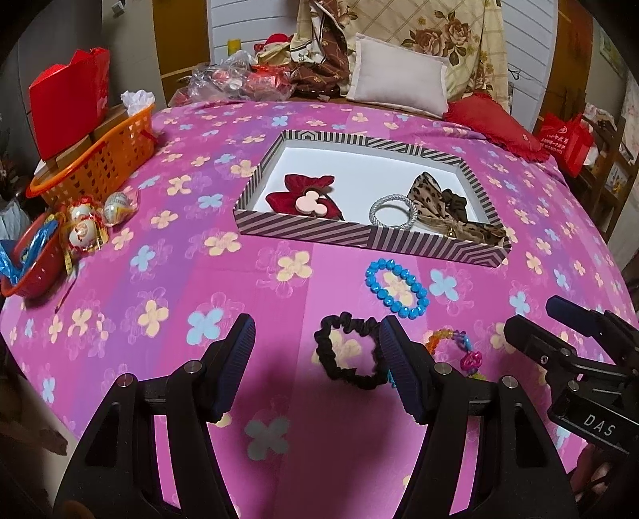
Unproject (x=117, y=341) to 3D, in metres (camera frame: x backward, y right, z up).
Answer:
(-0.183, -0.206, -0.084)

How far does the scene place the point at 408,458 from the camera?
0.135 metres

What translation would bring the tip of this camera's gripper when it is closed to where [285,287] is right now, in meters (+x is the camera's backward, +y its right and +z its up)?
(-0.104, -0.029, 0.010)

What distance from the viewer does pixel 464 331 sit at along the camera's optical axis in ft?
0.635

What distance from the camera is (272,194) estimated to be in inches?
10.67

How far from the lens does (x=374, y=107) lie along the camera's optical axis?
758 millimetres

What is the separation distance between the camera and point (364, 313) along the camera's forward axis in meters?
0.218

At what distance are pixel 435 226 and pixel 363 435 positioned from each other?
24.5cm

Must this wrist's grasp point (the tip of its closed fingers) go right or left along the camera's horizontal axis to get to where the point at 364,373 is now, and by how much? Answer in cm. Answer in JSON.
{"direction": "right", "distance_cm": 3.9}

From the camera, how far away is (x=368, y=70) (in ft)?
2.410

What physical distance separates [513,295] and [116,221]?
547 millimetres

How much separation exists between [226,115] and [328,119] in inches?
11.51

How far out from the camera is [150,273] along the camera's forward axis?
0.238m

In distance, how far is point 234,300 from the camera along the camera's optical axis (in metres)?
0.224

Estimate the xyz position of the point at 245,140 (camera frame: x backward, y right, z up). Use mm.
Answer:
(-449, -144, 248)

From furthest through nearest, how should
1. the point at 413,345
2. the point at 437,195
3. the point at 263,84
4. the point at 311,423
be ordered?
the point at 263,84, the point at 437,195, the point at 311,423, the point at 413,345

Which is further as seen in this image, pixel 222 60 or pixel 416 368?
pixel 222 60

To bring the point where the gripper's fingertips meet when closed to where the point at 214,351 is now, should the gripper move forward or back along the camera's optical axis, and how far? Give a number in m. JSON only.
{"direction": "back", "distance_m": 0.044}

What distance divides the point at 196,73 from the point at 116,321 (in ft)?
2.665

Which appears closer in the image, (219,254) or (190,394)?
(190,394)

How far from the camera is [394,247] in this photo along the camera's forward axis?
256 mm

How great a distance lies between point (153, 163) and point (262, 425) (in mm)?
518

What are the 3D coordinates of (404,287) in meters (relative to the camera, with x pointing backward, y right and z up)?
(-0.237, 0.089, -0.027)

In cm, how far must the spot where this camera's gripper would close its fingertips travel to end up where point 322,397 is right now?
8.2

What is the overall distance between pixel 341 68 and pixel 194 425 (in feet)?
3.430

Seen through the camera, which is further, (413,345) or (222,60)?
(222,60)

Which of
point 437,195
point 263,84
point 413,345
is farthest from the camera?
point 263,84
